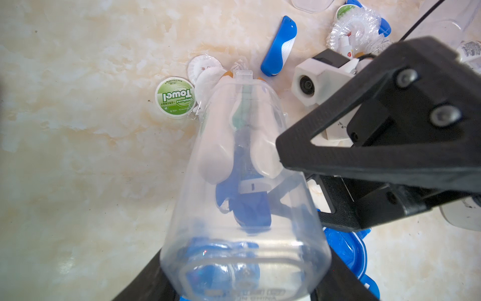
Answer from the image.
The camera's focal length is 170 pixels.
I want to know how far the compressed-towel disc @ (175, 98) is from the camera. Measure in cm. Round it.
~20 centimetres.

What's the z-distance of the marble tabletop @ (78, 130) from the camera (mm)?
~177 millimetres.

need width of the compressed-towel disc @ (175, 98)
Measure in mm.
~45 millimetres.

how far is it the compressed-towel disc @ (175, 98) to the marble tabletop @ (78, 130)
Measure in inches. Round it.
~4 inches.

